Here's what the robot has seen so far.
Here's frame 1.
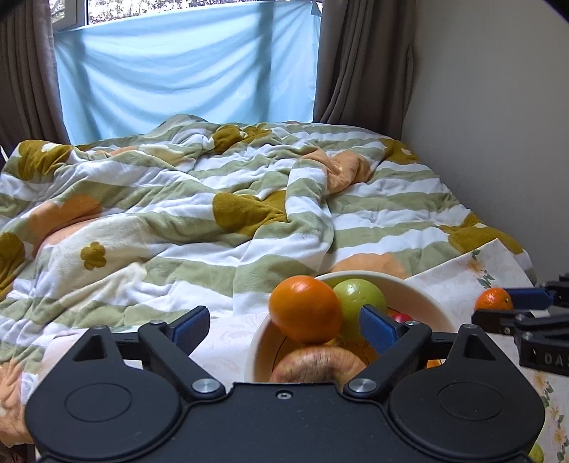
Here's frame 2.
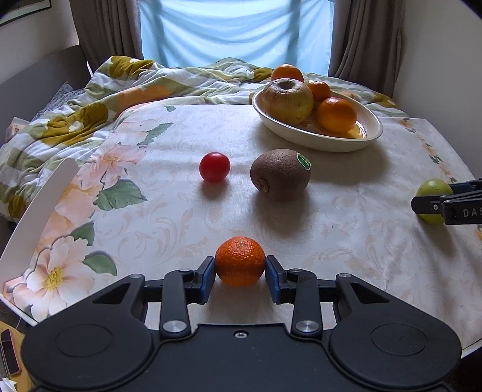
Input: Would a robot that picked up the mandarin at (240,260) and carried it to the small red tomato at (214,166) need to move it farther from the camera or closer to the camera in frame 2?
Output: Farther
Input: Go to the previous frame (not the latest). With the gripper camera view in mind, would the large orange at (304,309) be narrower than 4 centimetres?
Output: No
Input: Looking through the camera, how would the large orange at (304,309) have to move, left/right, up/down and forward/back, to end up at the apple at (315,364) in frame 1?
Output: Right: 0.5 centimetres, down: 3.0 centimetres, back: 2.3 centimetres
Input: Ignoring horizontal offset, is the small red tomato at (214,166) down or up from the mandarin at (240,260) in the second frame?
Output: Up
